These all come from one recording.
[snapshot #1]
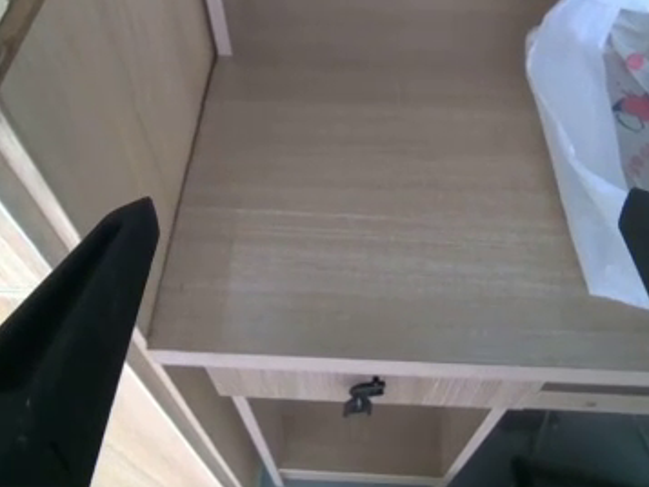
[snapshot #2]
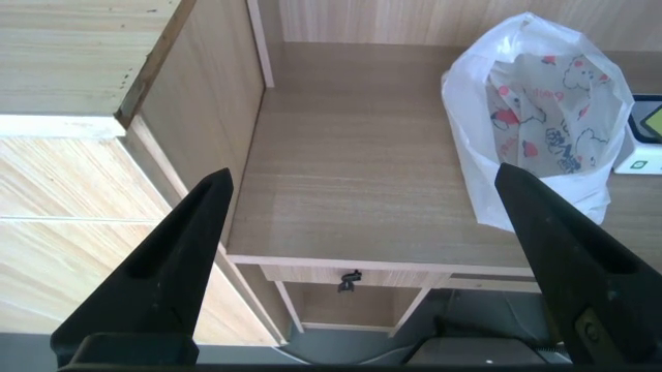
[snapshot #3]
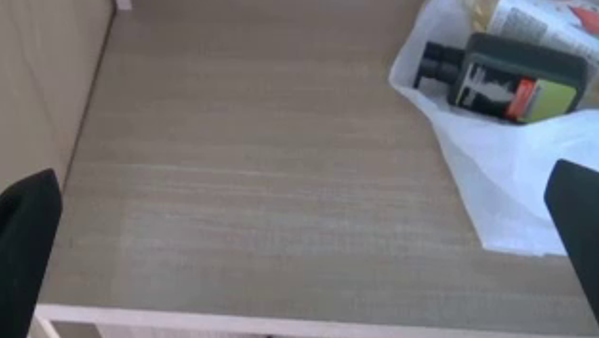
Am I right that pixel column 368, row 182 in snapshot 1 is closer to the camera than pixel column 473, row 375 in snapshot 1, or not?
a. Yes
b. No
b. No

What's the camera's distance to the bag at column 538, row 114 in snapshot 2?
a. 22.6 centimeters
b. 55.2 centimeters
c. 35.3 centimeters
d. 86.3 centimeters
b. 55.2 centimeters

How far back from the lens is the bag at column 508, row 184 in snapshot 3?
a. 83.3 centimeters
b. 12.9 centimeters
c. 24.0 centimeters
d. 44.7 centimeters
d. 44.7 centimeters

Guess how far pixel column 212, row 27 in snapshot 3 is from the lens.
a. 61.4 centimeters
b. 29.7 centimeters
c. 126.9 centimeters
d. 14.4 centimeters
a. 61.4 centimeters

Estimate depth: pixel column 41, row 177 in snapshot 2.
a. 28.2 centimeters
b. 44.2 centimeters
a. 28.2 centimeters

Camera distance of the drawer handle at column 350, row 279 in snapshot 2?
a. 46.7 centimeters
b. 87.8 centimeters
a. 46.7 centimeters

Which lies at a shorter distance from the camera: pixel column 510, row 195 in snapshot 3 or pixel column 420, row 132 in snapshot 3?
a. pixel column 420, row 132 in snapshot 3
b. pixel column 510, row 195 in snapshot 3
b. pixel column 510, row 195 in snapshot 3

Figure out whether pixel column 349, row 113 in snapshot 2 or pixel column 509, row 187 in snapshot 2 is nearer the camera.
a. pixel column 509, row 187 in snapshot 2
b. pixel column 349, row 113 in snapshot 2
a. pixel column 509, row 187 in snapshot 2

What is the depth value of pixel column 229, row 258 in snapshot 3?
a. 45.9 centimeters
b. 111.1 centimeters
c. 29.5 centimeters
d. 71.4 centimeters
a. 45.9 centimeters

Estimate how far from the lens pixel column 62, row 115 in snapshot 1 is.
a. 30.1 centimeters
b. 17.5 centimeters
a. 30.1 centimeters

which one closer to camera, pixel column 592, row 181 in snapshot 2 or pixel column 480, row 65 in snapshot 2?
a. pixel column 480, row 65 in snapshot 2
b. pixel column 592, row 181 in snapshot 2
b. pixel column 592, row 181 in snapshot 2

